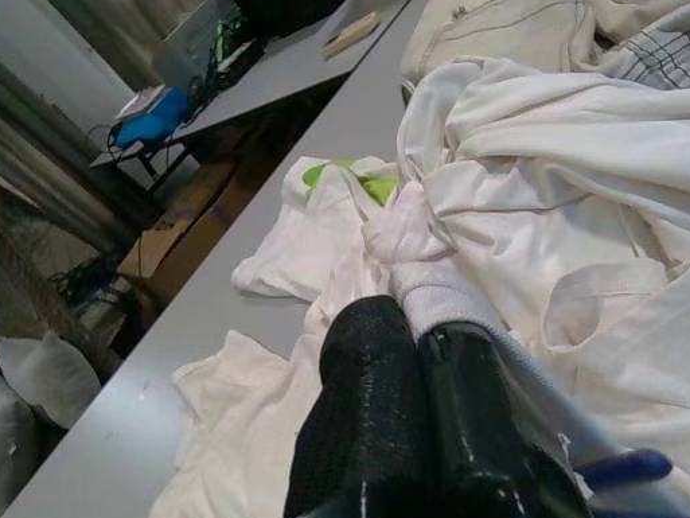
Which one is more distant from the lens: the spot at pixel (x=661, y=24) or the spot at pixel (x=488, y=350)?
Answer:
the spot at pixel (x=661, y=24)
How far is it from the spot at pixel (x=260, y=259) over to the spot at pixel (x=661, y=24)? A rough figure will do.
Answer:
17 inches
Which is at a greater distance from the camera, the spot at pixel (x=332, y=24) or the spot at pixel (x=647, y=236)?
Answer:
the spot at pixel (x=332, y=24)
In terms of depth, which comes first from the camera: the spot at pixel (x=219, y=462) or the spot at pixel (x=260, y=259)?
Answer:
the spot at pixel (x=219, y=462)
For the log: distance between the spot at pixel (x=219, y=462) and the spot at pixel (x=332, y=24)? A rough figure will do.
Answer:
39 inches
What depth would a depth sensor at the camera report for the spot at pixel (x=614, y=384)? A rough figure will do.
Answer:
9 inches
